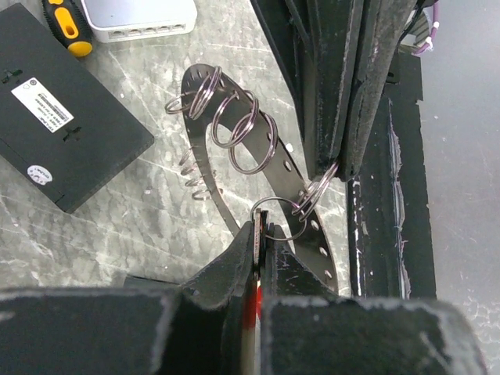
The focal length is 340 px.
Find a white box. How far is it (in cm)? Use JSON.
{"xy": [124, 19], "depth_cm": 32.1}
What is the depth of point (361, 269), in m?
0.41
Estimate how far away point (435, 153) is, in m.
0.47
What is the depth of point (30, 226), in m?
0.29
